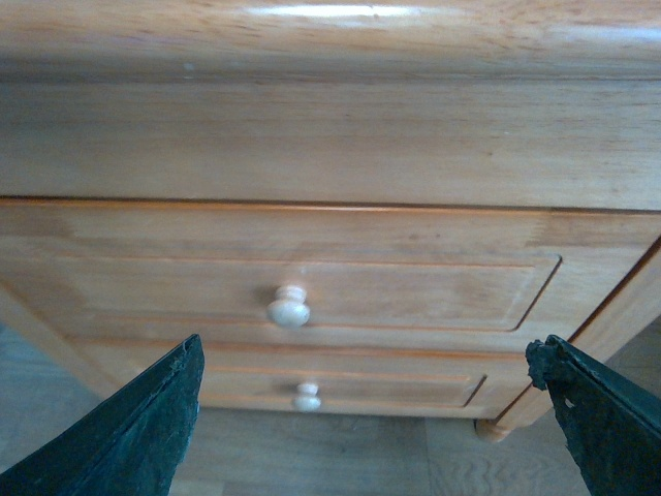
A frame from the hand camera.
the surface at (111, 225) vs the surface at (464, 429) closest:
The surface at (111, 225).
the surface at (561, 417) vs the surface at (474, 255) closest:
The surface at (561, 417).
the surface at (171, 395) vs the surface at (63, 262) closest:
The surface at (171, 395).
estimated 3D distance, the surface at (474, 255) to the surface at (171, 395):
0.17 metres.
the surface at (306, 175) observed depth:
0.17 metres.
